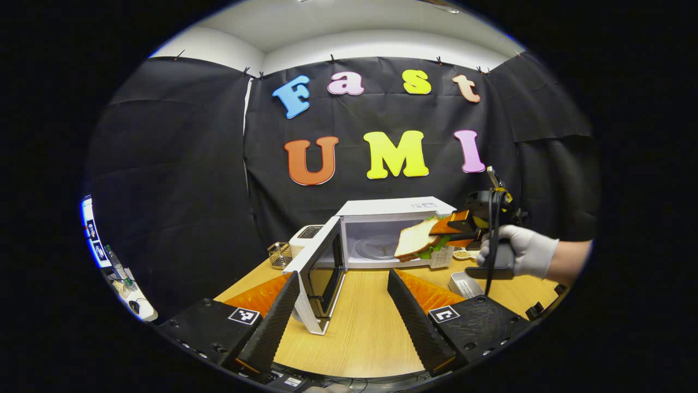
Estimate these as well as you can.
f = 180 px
In the depth comparison of the point at column 328, row 214 and the point at column 373, row 248, the closer one is the point at column 373, row 248.
The point at column 333, row 102 has a depth from the camera of 85 cm.
The range from the camera to the point at column 384, row 72 is 79 cm.
In this image, the depth of the point at column 262, row 126 is roughly 87 cm.
The point at column 275, row 111 appears at a camera distance of 86 cm.
The 3D distance between the point at column 373, row 248 and the point at column 262, row 126 comes to 96 cm.
The 3D distance between the point at column 275, row 111 and the point at column 333, row 102 comes to 35 cm.
